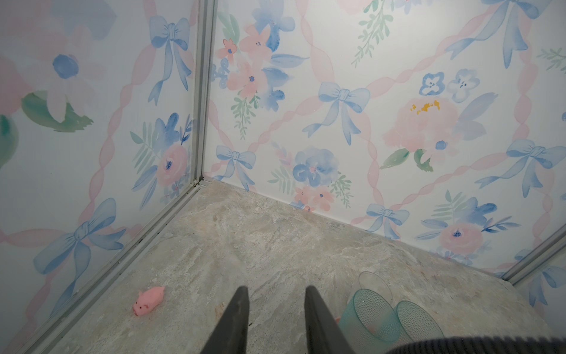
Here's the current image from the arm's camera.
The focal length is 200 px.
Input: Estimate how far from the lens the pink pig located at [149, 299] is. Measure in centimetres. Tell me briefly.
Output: The distance from the camera to the pink pig located at [149, 299] is 33.6 cm.
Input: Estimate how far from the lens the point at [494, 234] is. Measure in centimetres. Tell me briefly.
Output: The distance from the camera to the point at [494, 234] is 69.8 cm.
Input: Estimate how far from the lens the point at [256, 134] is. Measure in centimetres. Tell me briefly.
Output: The distance from the camera to the point at [256, 134] is 66.3 cm.
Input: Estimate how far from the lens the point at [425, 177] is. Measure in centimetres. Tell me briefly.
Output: The distance from the camera to the point at [425, 177] is 65.1 cm.
